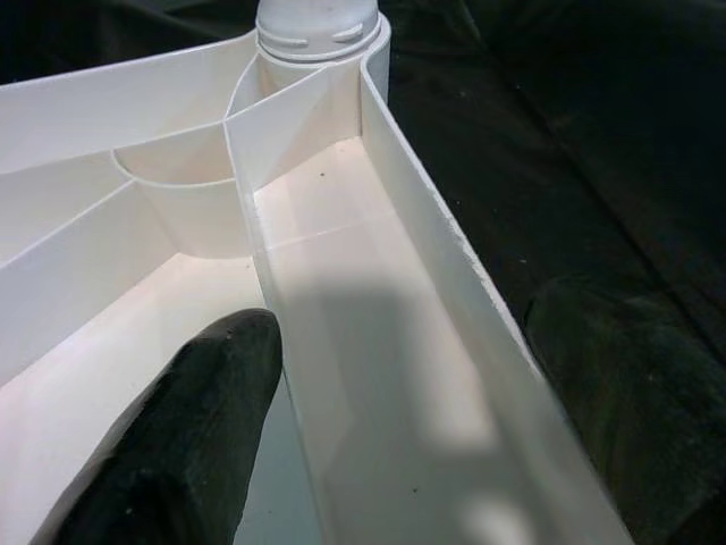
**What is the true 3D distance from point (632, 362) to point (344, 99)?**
My estimate is 0.193 m.

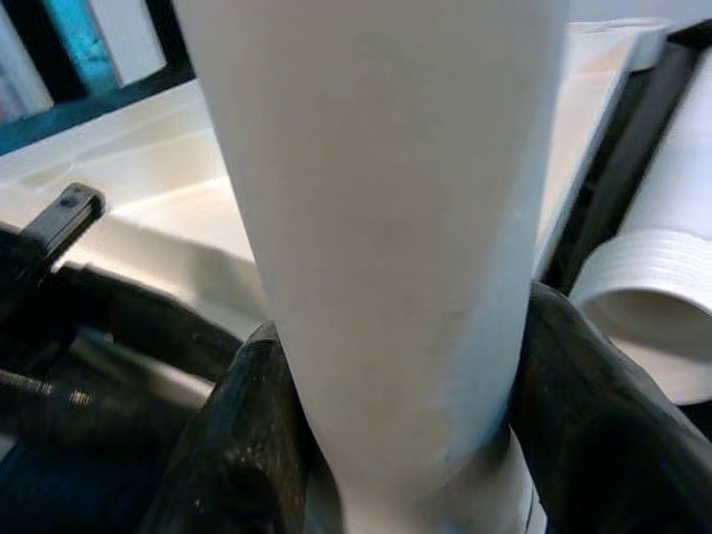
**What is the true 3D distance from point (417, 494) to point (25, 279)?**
My estimate is 0.108 m.

